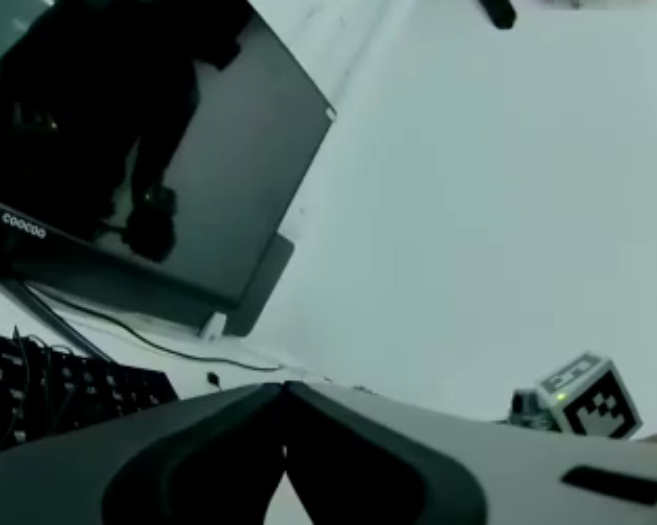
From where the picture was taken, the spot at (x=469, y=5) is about 41 in away.
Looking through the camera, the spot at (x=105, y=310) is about 16 in away.
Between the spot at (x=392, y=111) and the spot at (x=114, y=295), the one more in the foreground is the spot at (x=114, y=295).
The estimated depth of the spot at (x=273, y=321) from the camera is 39 in.
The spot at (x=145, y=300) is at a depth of 18 in.
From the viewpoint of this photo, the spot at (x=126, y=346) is 14 in away.
